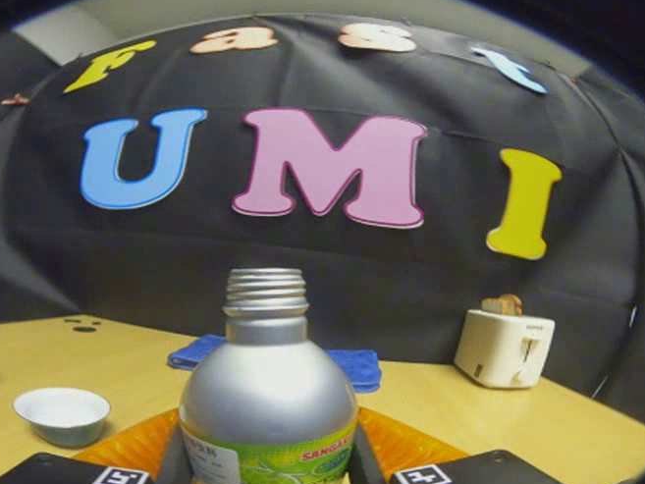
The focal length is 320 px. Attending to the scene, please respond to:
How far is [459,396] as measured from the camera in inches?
16.19

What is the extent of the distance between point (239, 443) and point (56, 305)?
0.802 metres

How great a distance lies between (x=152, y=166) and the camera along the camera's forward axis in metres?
0.564

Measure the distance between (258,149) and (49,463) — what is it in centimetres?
62.0

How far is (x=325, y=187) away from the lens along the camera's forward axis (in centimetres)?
59.2

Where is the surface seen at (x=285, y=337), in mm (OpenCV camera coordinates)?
(-11, 33, 91)

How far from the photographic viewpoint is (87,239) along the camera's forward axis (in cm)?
57.2

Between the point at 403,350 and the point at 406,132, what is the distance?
51.1 cm

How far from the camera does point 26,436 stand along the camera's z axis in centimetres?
12.9

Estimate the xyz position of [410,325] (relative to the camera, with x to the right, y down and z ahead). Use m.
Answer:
(0.187, 0.186, 0.602)

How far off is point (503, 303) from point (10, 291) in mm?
1053

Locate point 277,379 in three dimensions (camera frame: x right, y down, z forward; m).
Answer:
(-0.012, 0.044, 0.080)

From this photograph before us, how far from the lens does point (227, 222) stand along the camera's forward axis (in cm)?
59.3

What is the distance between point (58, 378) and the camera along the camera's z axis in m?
0.283

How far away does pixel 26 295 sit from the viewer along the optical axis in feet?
1.588

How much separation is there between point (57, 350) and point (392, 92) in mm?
882

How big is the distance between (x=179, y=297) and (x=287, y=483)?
1.994ft

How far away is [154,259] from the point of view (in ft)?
1.942

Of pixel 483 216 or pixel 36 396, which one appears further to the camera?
pixel 483 216

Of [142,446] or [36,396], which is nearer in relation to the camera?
[142,446]

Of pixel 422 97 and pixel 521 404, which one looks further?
pixel 422 97

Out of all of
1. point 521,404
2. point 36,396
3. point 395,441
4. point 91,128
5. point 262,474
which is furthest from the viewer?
point 91,128

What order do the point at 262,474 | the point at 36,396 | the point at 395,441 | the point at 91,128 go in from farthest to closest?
the point at 91,128 > the point at 36,396 > the point at 395,441 > the point at 262,474
